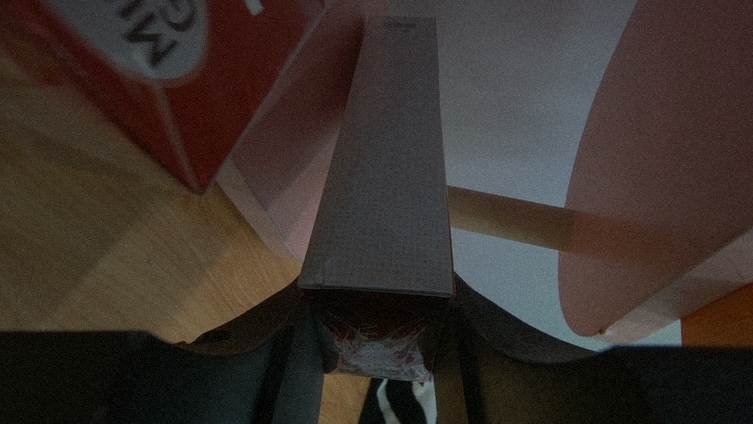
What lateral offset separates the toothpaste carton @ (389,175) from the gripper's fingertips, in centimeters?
Right: 0.3 cm
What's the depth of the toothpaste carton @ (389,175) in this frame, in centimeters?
12.5 cm
